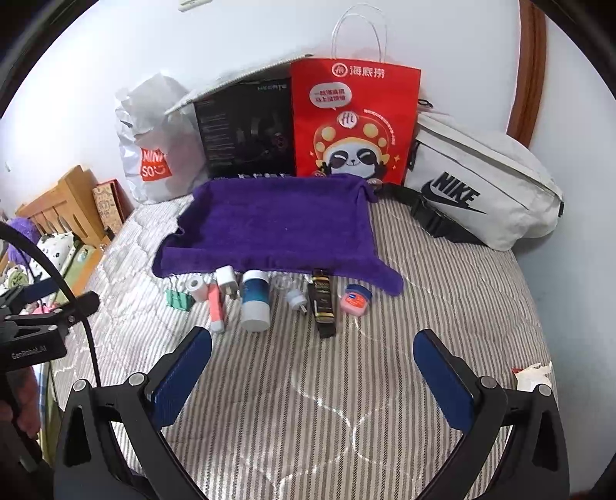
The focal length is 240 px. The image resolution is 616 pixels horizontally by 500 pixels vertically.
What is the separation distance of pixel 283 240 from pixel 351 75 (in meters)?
0.317

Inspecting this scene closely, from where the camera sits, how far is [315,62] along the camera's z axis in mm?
295

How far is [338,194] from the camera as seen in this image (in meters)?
0.450

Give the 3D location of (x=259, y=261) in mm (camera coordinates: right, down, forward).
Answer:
(-76, 0, 330)

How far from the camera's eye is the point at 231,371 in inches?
9.88

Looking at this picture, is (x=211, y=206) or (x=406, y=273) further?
(x=211, y=206)

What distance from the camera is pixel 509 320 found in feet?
0.892

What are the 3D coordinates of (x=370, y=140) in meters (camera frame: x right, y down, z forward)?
(0.109, -0.229, 0.398)

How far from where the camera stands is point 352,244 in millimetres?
373

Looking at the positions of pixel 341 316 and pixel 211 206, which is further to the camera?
pixel 211 206

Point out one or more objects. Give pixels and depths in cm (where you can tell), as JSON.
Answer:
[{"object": "white charger", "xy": [226, 278], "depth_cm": 31.2}, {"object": "torn wrapper", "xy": [533, 373]}, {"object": "dark brown bottle", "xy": [323, 308], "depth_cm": 28.5}, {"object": "pink tube", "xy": [216, 308], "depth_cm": 29.8}, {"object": "pink jar", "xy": [356, 300], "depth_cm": 29.3}, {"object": "purple towel", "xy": [277, 231], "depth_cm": 40.0}]

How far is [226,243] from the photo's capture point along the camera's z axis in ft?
1.264

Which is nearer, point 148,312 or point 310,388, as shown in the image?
point 310,388

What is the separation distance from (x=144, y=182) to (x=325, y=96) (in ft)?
1.419

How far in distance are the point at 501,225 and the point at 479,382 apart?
1.322ft

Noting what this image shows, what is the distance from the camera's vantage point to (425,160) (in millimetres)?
395

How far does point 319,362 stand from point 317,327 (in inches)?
1.83

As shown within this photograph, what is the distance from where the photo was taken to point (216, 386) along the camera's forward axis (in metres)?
0.237
